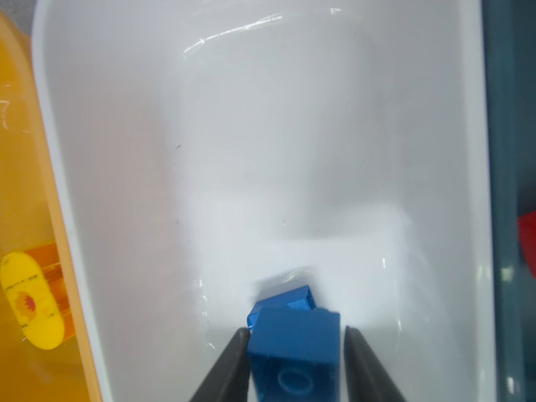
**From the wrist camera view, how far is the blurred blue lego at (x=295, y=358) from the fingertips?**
1.9 centimetres

